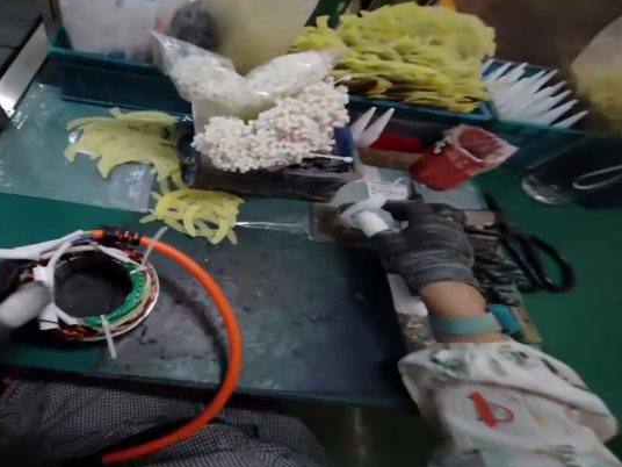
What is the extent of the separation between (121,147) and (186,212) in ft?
0.473

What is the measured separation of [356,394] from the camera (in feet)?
1.249

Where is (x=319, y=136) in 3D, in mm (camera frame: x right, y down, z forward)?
(5, -124, 384)

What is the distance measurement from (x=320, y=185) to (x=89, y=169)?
28.5cm

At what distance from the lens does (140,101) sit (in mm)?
439

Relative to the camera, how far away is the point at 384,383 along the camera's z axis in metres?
0.399

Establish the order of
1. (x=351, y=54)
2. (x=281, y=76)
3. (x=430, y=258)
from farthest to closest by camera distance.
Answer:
(x=351, y=54) → (x=430, y=258) → (x=281, y=76)

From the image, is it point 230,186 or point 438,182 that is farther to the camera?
point 438,182

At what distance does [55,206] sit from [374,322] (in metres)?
0.389

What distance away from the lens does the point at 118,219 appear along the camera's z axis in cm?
36.7

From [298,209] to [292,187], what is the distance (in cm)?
3.8

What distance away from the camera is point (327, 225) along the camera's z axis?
18.95 inches

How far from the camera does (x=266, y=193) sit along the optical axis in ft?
1.519

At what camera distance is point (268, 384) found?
346mm

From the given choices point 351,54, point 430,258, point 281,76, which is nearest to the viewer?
point 281,76

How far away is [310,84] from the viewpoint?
376 millimetres

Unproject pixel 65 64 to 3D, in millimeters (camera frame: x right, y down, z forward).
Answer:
(-285, -277, 378)

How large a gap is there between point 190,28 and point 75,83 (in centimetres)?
16.5

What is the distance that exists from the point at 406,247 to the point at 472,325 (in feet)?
0.328

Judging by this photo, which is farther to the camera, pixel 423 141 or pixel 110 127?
pixel 423 141

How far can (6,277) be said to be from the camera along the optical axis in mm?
223

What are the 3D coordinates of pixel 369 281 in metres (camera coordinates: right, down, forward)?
(0.061, 0.073, 0.469)

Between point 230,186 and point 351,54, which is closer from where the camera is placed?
point 230,186
